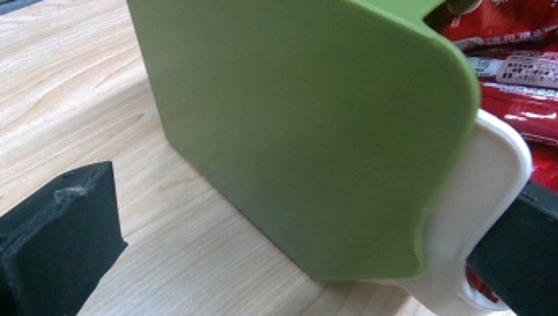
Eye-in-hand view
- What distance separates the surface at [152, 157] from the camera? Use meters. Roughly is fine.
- About 0.21 m.
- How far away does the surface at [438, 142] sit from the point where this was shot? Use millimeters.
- Roughly 75 mm from the viewpoint.
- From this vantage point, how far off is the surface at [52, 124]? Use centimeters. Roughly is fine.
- Around 22 cm.
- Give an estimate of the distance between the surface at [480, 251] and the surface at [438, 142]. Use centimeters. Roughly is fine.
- Best guess: 3 cm.
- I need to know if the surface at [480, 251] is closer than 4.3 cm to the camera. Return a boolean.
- false
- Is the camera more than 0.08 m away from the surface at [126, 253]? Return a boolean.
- true
